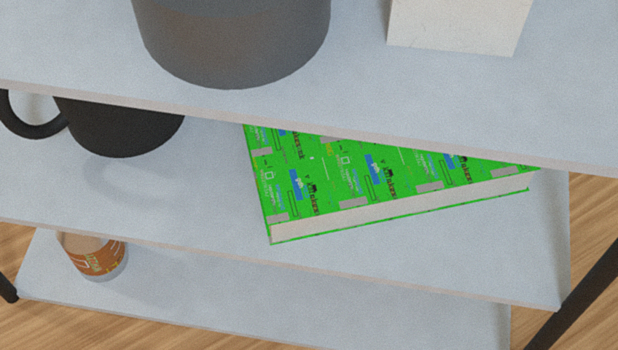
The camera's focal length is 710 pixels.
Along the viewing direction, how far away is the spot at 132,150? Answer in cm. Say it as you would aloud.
Fifty centimetres.
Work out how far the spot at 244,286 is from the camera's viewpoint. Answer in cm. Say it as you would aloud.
Sixty-two centimetres.
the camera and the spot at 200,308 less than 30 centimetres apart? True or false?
False.
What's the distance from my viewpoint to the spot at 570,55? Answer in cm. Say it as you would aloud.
Thirty-five centimetres.
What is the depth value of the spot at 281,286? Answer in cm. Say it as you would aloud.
Sixty-two centimetres.
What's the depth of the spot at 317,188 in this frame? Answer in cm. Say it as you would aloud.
Forty-six centimetres.
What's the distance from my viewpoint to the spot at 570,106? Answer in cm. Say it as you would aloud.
Thirty-three centimetres.
